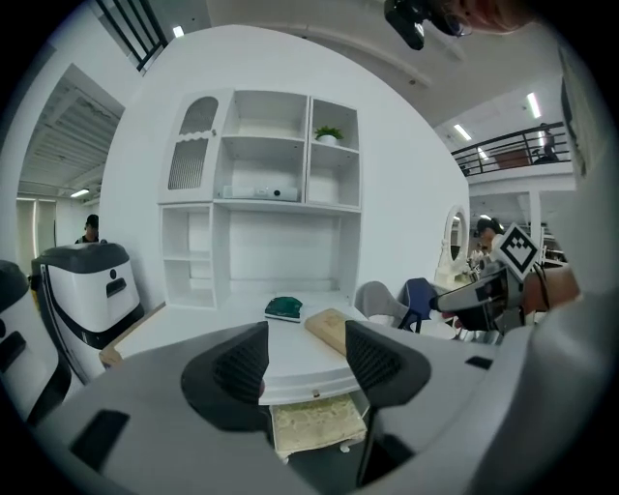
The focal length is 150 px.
### How much is the distance from the surface at 352,174 to the plant seen at 329,132 in cm?
27.1 cm.

### Can you tell me whether the surface at 299,356 or the plant seen at 329,132 is closer to the camera?
The surface at 299,356.

### Measure the surface at 184,224 to the surface at 417,293, straight line. Use cm.
178.5 cm.

### What's the as-the-crow-flies distance from the surface at 316,119 to the surface at 299,356 in cm?
118.3 cm.

### Who's closer to the camera, the surface at 422,235 or the surface at 316,119?
The surface at 316,119.

### What's the z-distance of the surface at 184,224 from the camera in cm?
69.1 cm.

